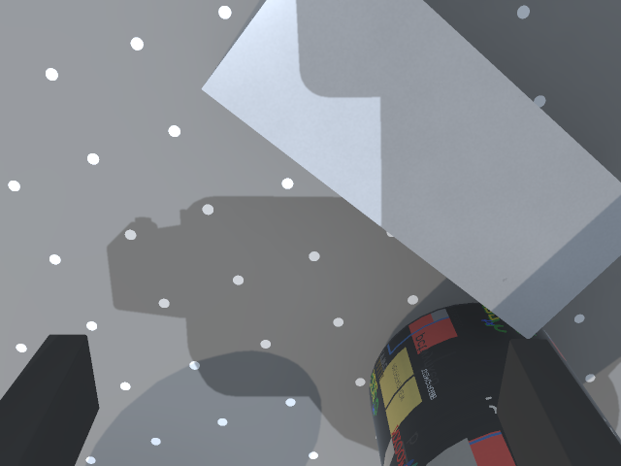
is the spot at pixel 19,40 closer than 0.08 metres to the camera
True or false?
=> False
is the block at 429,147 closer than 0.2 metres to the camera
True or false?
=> True
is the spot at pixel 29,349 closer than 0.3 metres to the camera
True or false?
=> True
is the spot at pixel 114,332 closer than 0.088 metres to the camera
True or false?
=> False
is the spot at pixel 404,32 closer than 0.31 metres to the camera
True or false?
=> True
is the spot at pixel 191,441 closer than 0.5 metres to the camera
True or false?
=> True
